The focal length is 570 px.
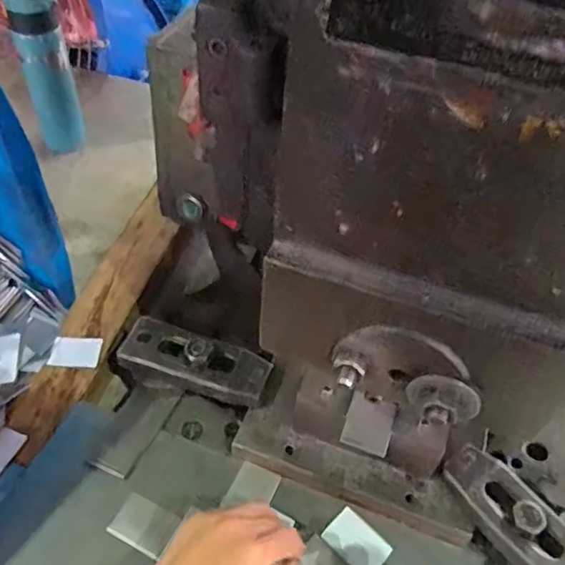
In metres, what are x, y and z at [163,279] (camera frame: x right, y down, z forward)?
(-0.134, -0.004, 0.644)

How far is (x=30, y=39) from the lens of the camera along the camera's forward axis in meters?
0.76

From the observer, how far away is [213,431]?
0.52 m

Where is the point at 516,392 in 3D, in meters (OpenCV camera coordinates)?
(0.219, 0.103, 0.537)

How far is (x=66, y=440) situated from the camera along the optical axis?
0.50 meters

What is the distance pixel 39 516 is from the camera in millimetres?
457

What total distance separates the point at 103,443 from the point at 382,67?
1.329 feet

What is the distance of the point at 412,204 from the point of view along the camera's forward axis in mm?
249

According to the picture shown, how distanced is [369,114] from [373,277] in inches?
3.39

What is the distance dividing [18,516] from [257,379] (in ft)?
0.72

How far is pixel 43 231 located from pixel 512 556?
49.5 cm

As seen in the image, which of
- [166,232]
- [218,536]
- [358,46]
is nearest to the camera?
[358,46]

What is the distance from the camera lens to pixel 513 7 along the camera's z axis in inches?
7.87

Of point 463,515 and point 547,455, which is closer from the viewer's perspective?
point 463,515

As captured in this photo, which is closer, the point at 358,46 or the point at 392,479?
the point at 358,46

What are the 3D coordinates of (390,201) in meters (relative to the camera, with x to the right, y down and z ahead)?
(0.047, -0.036, 0.253)

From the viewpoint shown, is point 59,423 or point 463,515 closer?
point 463,515

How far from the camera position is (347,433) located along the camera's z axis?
443 mm

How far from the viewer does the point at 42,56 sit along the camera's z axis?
0.77 metres

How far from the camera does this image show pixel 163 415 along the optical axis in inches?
20.56

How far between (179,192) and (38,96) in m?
0.36

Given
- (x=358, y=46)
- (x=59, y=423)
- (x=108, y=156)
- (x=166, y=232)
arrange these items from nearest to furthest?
(x=358, y=46) → (x=59, y=423) → (x=166, y=232) → (x=108, y=156)
